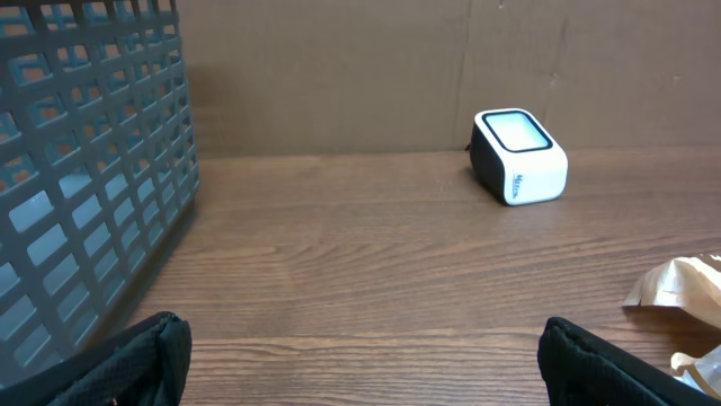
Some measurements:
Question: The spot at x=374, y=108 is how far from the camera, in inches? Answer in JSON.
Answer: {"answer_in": 23.5}

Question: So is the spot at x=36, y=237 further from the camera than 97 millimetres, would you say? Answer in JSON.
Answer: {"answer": true}

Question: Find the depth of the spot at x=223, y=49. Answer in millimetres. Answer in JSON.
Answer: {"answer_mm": 555}

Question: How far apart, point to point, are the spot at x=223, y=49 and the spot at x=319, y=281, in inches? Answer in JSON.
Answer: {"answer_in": 16.0}

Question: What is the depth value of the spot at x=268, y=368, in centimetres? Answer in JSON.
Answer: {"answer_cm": 27.6}

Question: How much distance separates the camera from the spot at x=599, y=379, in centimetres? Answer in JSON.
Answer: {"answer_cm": 7.2}

